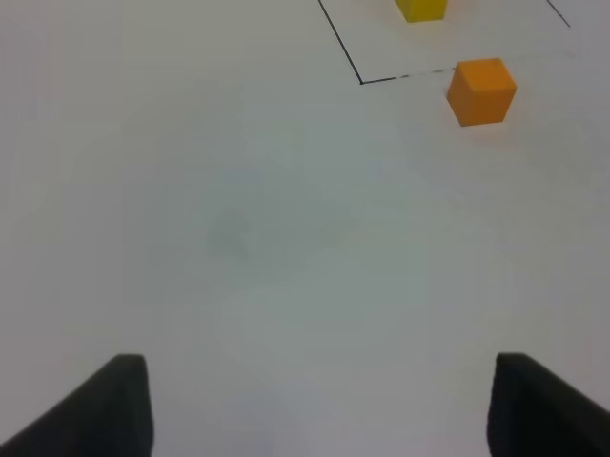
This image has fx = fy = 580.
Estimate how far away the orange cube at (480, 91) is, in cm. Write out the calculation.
Physical size ≈ 6.4 cm
Endpoints: (446, 95), (516, 88)
Apparent size = sqrt((516 - 446)^2 + (95 - 88)^2) = 70 px
Distance from the camera = focal length * physical size / apparent size = 580 * 6.4 / 70 = 53.0 cm
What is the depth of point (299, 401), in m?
0.363
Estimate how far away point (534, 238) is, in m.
0.442
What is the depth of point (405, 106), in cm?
52.9
